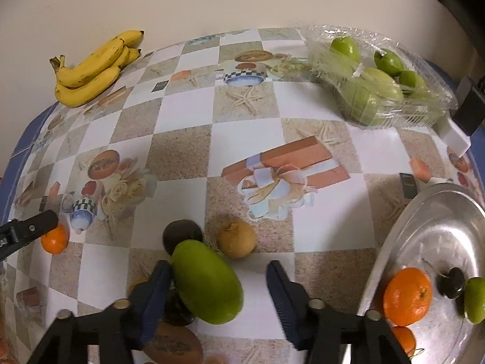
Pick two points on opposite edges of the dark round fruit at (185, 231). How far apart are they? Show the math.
Real size ≈ 2.8 cm
Opposite edges: (162, 242), (199, 226)
Size in pixels = √((199 − 162)² + (242 − 226)²) = 40 px
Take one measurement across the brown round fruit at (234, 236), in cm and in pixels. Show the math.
Real size ≈ 2.6 cm
Opposite edges: (222, 225), (251, 253)
Size in pixels = √((251 − 222)² + (253 − 225)²) = 40 px
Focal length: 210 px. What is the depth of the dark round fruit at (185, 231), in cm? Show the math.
Distance = focal length × real size / size in pixels = 210 × 2.8 / 40 = 14.7 cm
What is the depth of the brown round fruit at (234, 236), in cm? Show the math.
Distance = focal length × real size / size in pixels = 210 × 2.6 / 40 = 13.7 cm
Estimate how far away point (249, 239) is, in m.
0.128
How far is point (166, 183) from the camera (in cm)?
17.9
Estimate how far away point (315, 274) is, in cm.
12.6
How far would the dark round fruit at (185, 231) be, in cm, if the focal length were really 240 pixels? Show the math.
Distance = focal length × real size / size in pixels = 240 × 2.8 / 40 = 16.8 cm
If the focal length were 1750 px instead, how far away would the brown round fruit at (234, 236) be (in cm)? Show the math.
Distance = focal length × real size / size in pixels = 1750 × 2.6 / 40 = 113.8 cm
